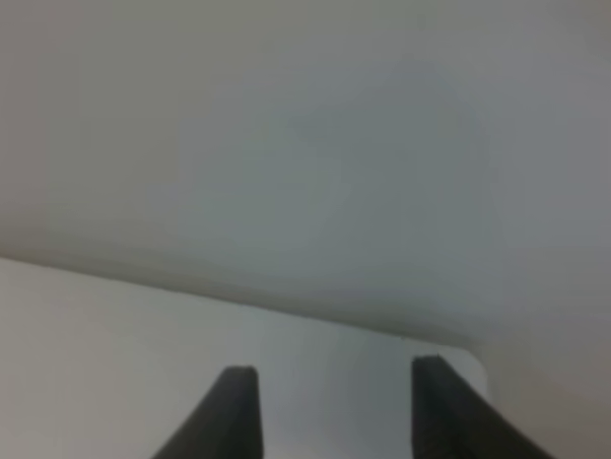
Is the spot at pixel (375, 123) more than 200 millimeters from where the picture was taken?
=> yes
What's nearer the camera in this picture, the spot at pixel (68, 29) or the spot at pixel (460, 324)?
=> spot at pixel (68, 29)
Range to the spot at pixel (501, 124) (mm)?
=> 390
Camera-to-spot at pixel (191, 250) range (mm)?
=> 572
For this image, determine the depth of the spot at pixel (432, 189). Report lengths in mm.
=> 449
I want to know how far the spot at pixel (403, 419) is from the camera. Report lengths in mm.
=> 551
